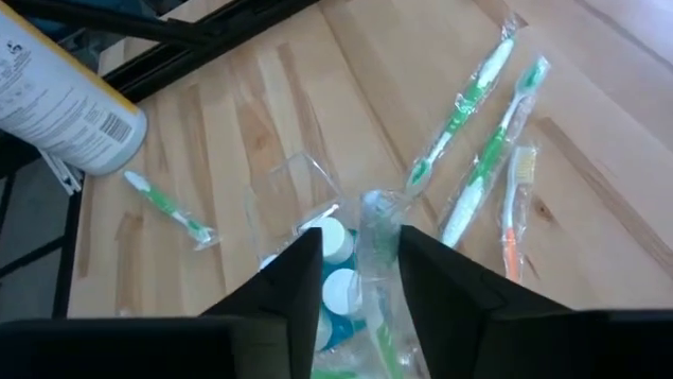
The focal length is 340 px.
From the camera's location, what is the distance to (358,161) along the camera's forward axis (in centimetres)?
31.6

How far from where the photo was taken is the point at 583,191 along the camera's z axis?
24.2cm

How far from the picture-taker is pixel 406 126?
314 millimetres

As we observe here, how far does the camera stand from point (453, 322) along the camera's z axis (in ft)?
0.25

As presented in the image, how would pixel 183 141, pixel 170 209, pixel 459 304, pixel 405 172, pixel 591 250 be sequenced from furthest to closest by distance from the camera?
pixel 183 141 → pixel 170 209 → pixel 405 172 → pixel 591 250 → pixel 459 304

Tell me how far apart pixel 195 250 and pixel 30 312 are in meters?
1.86

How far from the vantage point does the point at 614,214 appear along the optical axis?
0.754ft

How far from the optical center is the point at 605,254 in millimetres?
222

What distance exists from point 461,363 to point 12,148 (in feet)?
2.26

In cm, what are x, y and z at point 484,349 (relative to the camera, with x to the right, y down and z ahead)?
(2.7, 2.9, 6.3)

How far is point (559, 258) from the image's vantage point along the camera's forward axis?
230 millimetres

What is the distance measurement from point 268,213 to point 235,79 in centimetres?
20.3

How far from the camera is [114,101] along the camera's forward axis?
1.325 feet

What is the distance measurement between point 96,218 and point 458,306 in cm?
45.1

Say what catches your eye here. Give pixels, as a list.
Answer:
- wrapped toothbrush (376,210)

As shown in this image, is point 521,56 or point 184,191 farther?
point 184,191

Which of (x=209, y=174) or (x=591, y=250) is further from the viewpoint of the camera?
(x=209, y=174)

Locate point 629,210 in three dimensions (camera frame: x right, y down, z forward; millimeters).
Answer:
(194, 14, 228)
